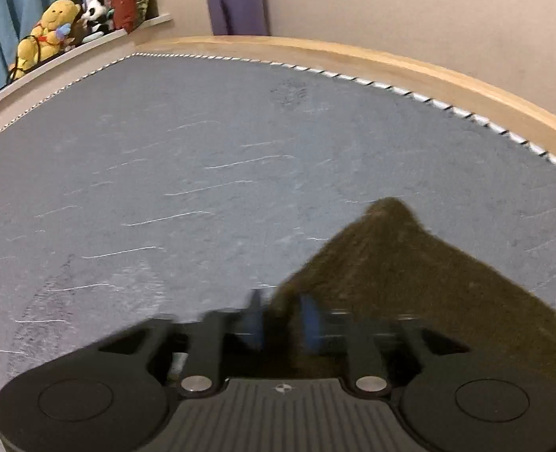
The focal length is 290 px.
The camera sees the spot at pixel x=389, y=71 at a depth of 15.2 inches.
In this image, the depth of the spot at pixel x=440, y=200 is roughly 8.4 inches.
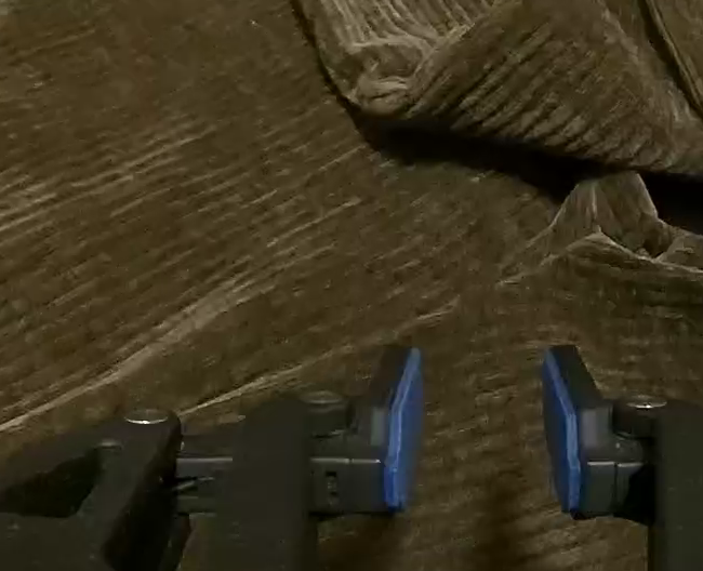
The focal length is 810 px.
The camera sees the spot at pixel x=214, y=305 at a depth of 9.7 inches.
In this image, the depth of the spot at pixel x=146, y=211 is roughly 10.3 inches.
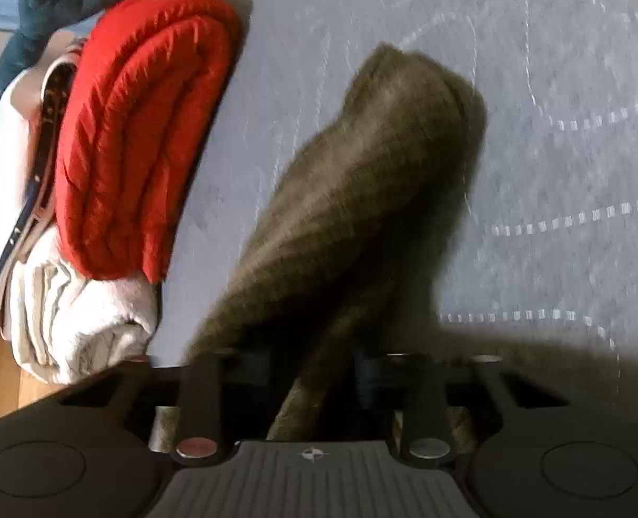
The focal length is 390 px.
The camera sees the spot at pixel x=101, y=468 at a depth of 2.0 inches.
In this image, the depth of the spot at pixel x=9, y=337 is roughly 34.2 inches.
